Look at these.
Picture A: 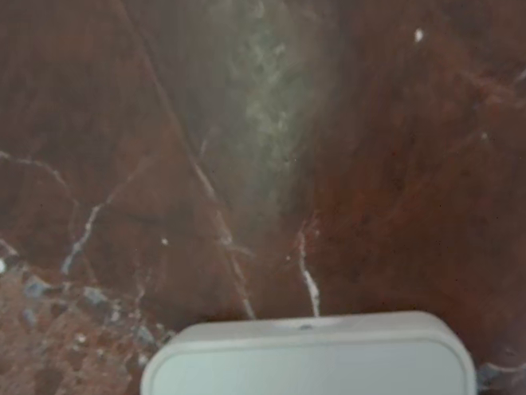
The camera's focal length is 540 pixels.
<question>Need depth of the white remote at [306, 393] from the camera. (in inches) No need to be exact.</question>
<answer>3 inches from the camera.</answer>
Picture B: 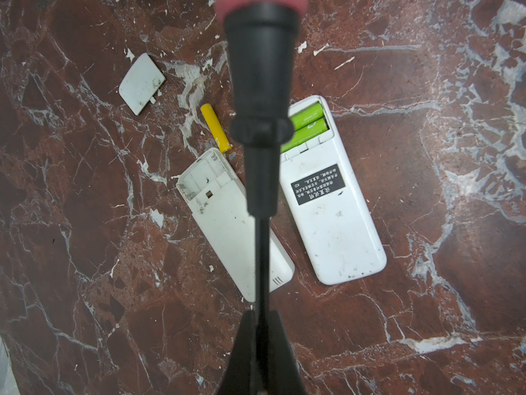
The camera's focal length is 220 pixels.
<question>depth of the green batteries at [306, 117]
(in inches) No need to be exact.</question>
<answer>7 inches.</answer>
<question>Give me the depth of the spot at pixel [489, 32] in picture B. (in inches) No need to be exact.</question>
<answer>6 inches, roughly.</answer>
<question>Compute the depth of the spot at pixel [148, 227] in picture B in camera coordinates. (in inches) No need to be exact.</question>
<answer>I'd estimate 10 inches.</answer>
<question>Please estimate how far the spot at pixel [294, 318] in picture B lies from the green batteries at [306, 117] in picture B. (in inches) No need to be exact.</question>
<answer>roughly 6 inches</answer>
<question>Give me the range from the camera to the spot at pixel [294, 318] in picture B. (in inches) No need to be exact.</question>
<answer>It's roughly 8 inches from the lens.</answer>
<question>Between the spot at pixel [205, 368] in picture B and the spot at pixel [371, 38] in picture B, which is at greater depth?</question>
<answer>The spot at pixel [205, 368] in picture B is the farther one.</answer>
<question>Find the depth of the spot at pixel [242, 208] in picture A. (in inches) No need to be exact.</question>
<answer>Looks like 4 inches.</answer>
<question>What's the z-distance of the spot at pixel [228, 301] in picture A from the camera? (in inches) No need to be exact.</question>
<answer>I'd say 4 inches.</answer>
